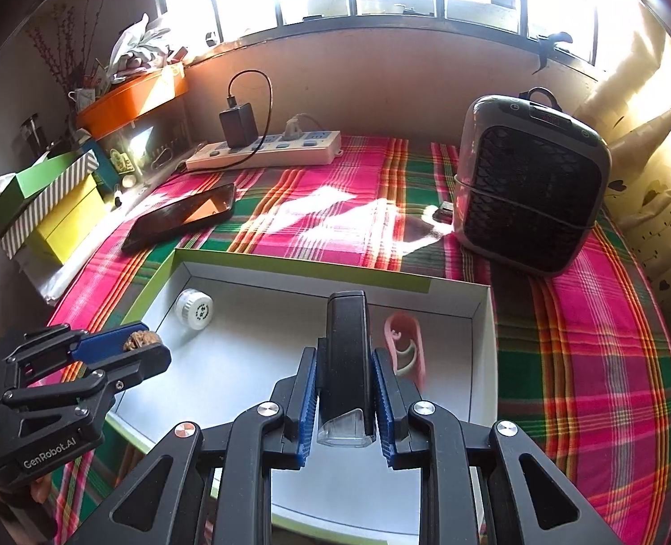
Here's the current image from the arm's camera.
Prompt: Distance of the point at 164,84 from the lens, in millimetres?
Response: 363 mm.

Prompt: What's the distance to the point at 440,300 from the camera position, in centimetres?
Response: 16.4 cm.

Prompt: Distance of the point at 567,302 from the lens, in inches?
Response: 6.8 in.

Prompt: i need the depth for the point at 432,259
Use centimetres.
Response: 21.6 cm.

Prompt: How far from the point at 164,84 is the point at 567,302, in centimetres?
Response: 68.6 cm.

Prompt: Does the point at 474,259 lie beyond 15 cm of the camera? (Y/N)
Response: Y.

